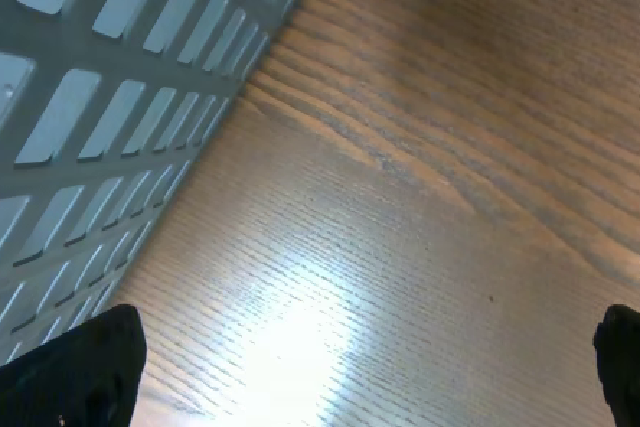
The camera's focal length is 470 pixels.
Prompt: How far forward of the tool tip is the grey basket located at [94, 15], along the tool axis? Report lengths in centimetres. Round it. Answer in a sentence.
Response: Measured along the approach axis, the fingertips are short of the grey basket located at [94, 15] by 5 cm.

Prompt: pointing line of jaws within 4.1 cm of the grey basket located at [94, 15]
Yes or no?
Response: No

